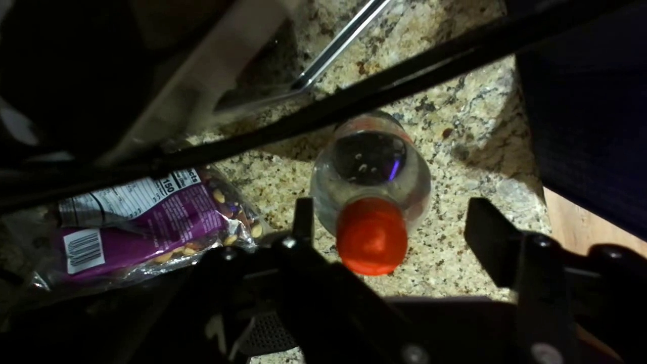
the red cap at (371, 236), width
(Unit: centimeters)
2.8
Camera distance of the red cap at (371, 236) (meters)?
0.143
